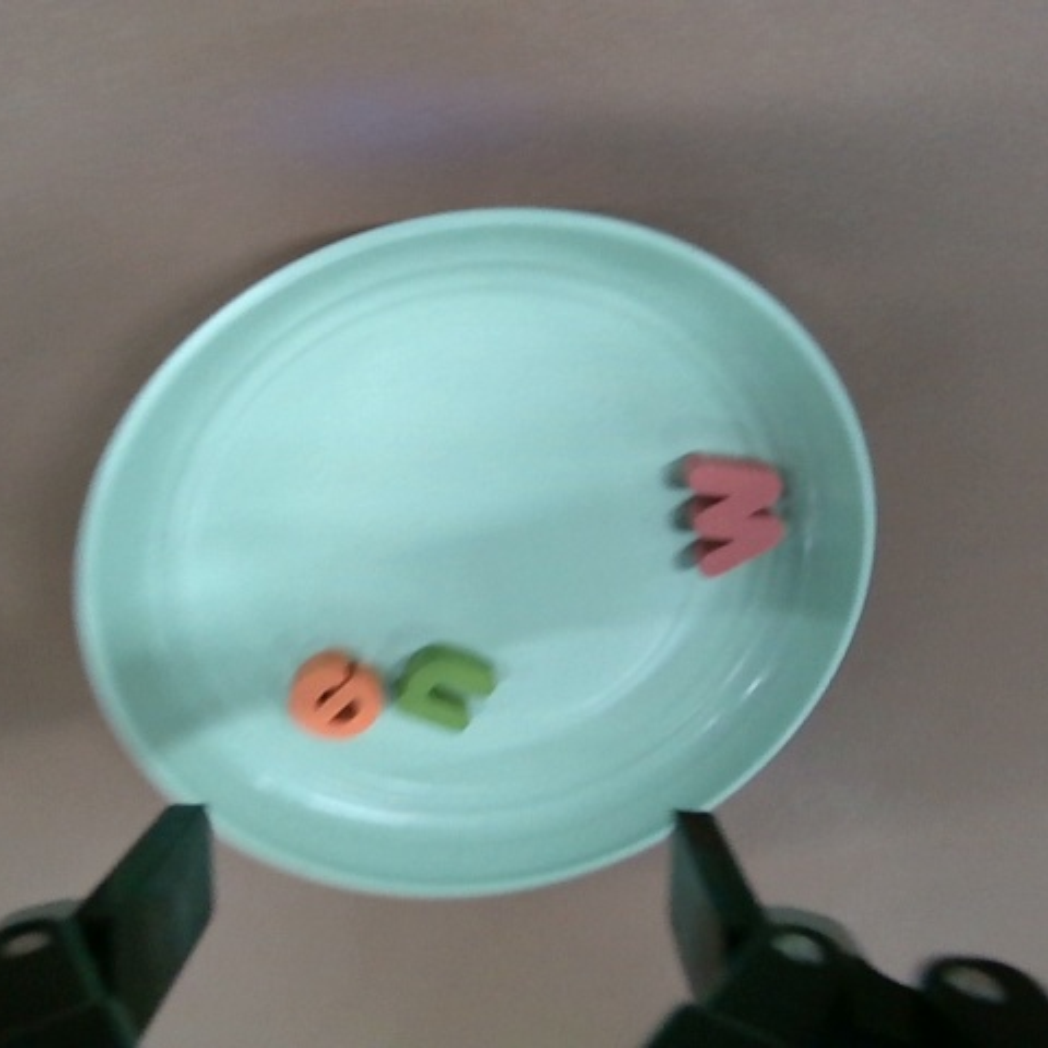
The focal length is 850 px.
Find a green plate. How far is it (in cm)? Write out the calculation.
Location: (413, 446)
Endpoints: (79, 552), (870, 552)
Span in the image = 870 − 79 = 791 px
Physical span ≈ 19.4 cm
Depth = focal length × physical span / span in the image = 850 × 19.4 / 791 = 20.8 cm
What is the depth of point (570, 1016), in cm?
34.4
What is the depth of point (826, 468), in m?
0.22
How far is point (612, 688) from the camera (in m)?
0.26
